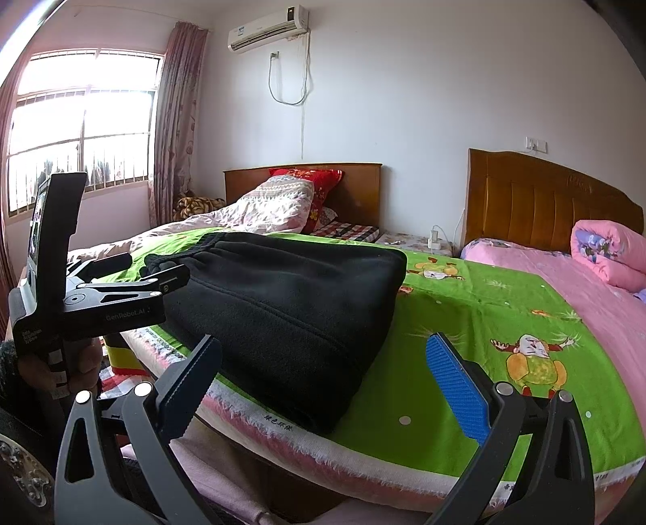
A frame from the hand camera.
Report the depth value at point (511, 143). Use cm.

119.8 centimetres

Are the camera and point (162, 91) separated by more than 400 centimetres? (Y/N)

N

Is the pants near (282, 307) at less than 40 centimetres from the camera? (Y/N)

Y

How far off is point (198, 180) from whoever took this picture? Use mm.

2388 millimetres

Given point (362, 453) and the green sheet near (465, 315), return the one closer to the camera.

point (362, 453)

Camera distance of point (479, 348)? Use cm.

24.1 centimetres

